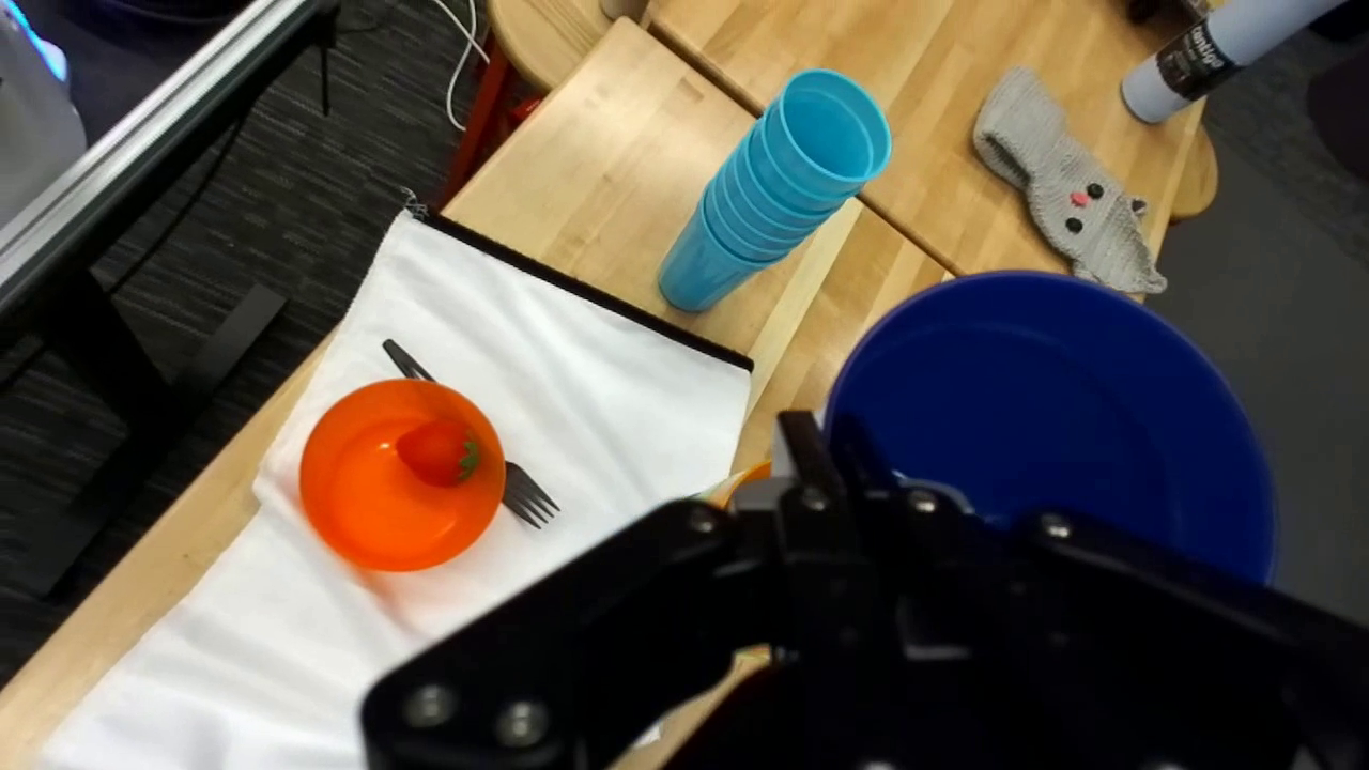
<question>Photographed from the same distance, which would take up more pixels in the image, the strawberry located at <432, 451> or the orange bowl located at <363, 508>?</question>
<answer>the orange bowl</answer>
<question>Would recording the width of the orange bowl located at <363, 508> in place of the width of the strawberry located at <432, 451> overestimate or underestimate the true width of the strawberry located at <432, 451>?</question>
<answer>overestimate</answer>
